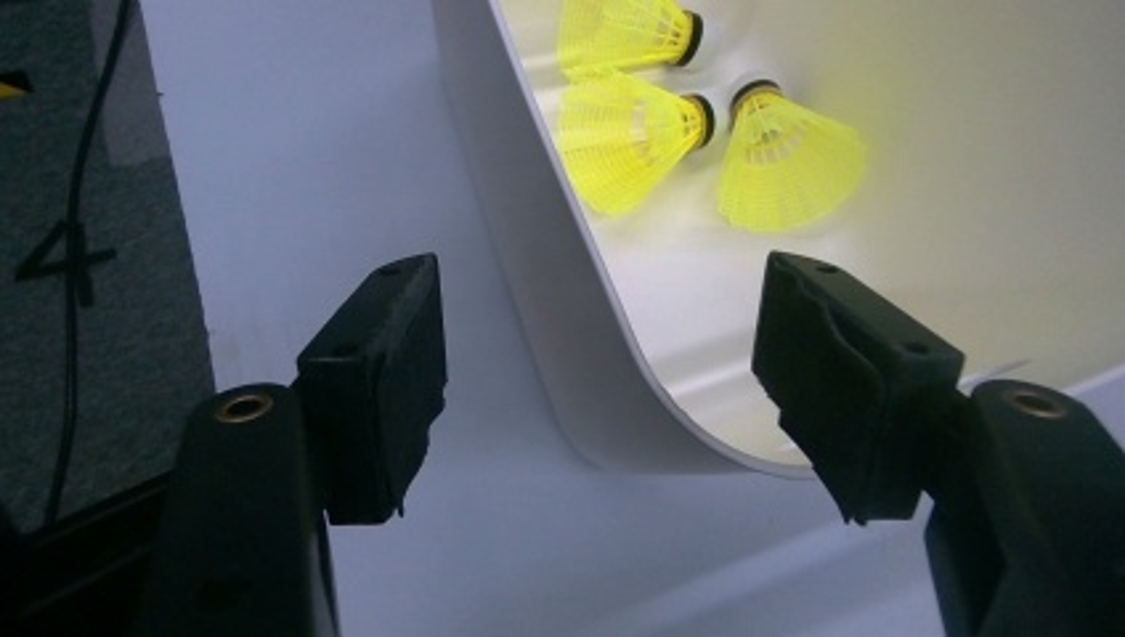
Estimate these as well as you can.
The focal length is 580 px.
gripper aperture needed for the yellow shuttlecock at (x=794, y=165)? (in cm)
around 6.2cm
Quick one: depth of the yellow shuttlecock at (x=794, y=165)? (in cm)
around 26.7cm
